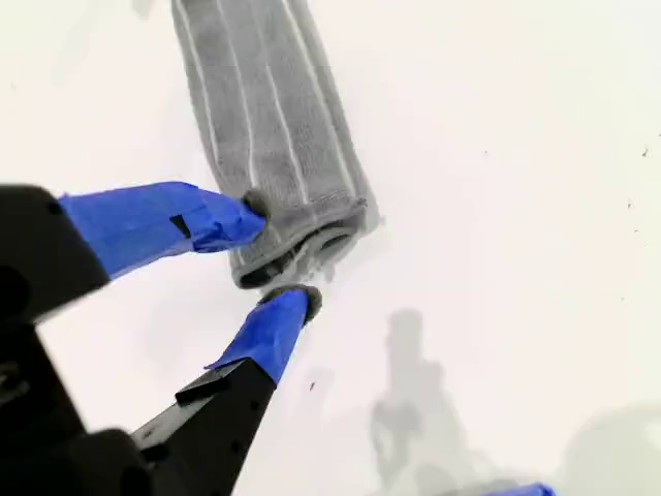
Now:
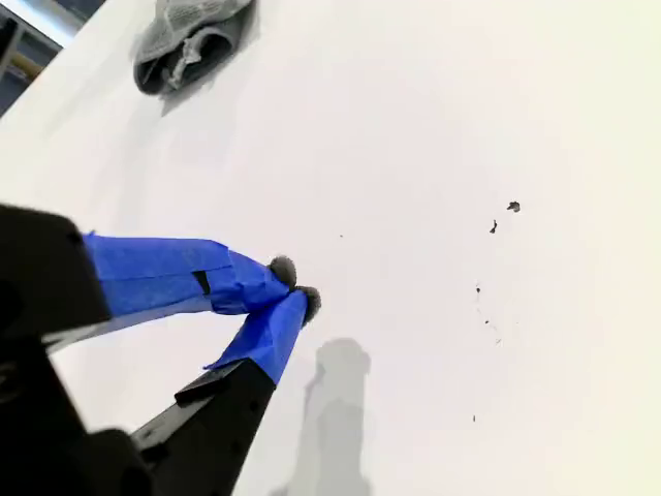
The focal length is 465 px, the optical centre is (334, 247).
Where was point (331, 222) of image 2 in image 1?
[476, 141]
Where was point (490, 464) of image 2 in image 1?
[639, 327]
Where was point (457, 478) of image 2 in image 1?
[613, 336]
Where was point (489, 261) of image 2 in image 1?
[638, 184]
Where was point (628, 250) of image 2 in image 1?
out of view
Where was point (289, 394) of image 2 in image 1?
[459, 283]
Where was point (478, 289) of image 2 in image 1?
[629, 206]
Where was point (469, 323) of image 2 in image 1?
[621, 232]
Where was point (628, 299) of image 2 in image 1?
out of view
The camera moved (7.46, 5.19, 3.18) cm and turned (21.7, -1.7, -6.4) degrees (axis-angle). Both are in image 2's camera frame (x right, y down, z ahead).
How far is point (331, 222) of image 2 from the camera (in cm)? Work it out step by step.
In image 1: (476, 141)
Lens distortion: small
Corrected for the turn = (476, 141) rotated by (-21.7, 1.7, 6.4) degrees = (491, 336)
Disparity in x = 491 - 331 = 160 px
Pixels from centre = 491 - 334 = 157 px
Depth = (focal length × move right - pixels from centre × move ahead) / disparity = (465 × 7.46 - 157 × 3.18) / 160 = (3468.9 - 499.26) / 160 = 2969.64 / 160 = 18.6 cm
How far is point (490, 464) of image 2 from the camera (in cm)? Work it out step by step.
In image 1: (639, 327)
Lens distortion: small
Corrected for the turn = (639, 327) rotated by (-21.7, 1.7, 6.4) degrees = (691, 580)
Disparity in x = 691 - 490 = 201 px
Pixels from centre = 691 - 334 = 357 px
Depth = (focal length × move right - pixels from centre × move ahead) / disparity = (465 × 7.46 - 357 × 3.18) / 201 = (3468.9 - 1135.26) / 201 = 2333.64 / 201 = 11.6 cm
